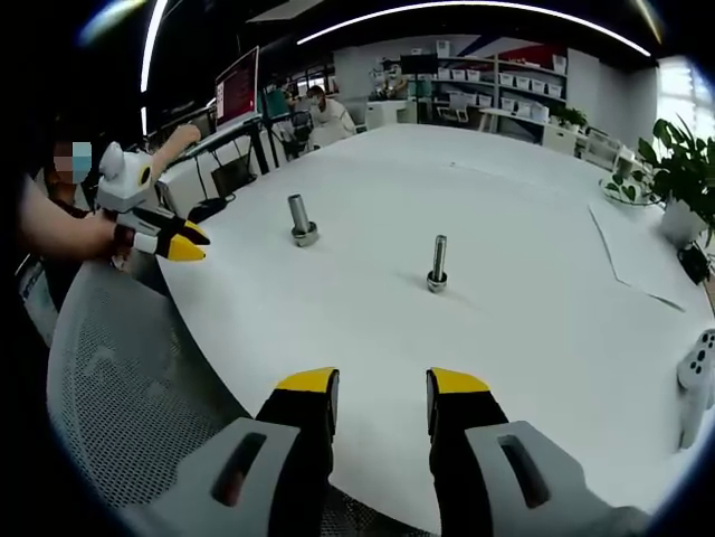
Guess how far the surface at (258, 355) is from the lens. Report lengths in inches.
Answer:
7.5 inches.
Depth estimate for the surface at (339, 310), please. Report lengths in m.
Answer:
0.224 metres.
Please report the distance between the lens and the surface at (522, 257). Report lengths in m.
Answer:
0.248 metres.
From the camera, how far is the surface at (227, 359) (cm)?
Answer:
18.8 centimetres.
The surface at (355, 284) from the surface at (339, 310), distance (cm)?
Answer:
3.6 centimetres.
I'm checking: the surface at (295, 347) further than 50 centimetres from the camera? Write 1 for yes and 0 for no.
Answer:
0
